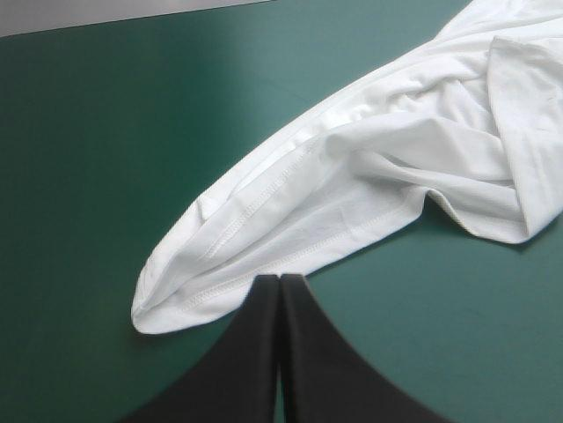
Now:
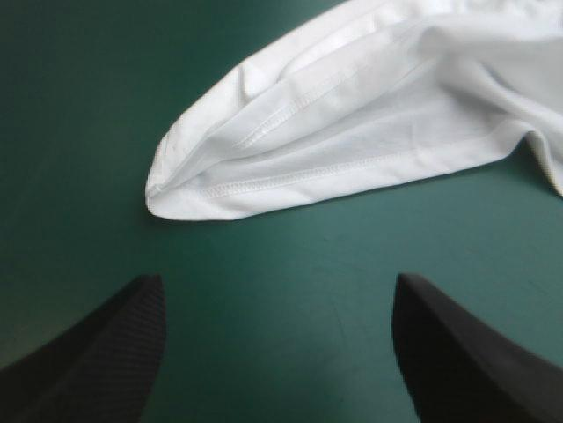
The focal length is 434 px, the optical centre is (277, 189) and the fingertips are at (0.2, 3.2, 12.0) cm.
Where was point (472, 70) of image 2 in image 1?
[374, 159]
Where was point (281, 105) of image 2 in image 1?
[232, 219]
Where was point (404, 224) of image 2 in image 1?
[355, 288]
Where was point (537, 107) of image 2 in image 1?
[431, 174]
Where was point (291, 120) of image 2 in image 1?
[243, 228]
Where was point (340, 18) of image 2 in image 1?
[270, 148]
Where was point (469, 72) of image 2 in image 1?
[372, 162]
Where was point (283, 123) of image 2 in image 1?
[237, 232]
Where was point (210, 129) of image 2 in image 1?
[177, 250]
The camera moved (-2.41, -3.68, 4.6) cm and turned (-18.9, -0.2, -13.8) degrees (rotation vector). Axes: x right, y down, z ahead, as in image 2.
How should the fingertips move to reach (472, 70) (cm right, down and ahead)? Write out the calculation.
Match in image 1: (374, 159)
Lens distortion: small
With the camera's turn undone = (374, 159) rotated by (18.9, 0.2, 13.8) degrees = (405, 35)
Parallax in x = 405 − 472 = -67 px
Pixels from centre = 405 − 277 = 128 px
Depth = (focal length × move right − pixels from centre × move ahead) / parallax = (434 × (-2.41) − 128 × 4.6) / (-67) = (-1045.94 − 588.8) / (-67) = -1634.74 / (-67) = 24.4 cm
Right of the camera = (x − centre x) × depth / focal length = (472 − 277) × 24.4 / 434 = 11.0 cm
Down from the camera = (y − centre y) × depth / focal length = (70 − 189) × 24.4 / 434 = -6.7 cm
From the fingertips = (right, down, depth) − fingertips = (11.0, -6.7, 24.4) − (0.2, 3.2, 12.0) = (10.8, -9.9, 12.4) cm
Between the fingers? no
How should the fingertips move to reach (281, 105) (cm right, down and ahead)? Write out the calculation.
Match in image 1: (232, 219)
Lens distortion: small
With the camera's turn undone = (232, 219) rotated by (18.9, 0.2, 13.8) degrees = (244, 62)
Parallax in y = 62 − 105 = -43 px
Pixels from centre = 62 − 189 = -127 px
Depth = (focal length × move down − pixels from centre × move ahead) / parallax = (434 × (-3.68) − (-127) × 4.6) / (-43) = (-1597.12 − (-584.2)) / (-43) = -1012.92 / (-43) = 23.6 cm
Right of the camera = (x − centre x) × depth / focal length = (281 − 277) × 23.6 / 434 = 0.2 cm
Down from the camera = (y − centre y) × depth / focal length = (105 − 189) × 23.6 / 434 = -4.6 cm
From the fingertips = (right, down, depth) − fingertips = (0.2, -4.6, 23.6) − (0.2, 3.2, 12.0) = (0.0, -7.8, 11.6) cm
Between the fingers? no
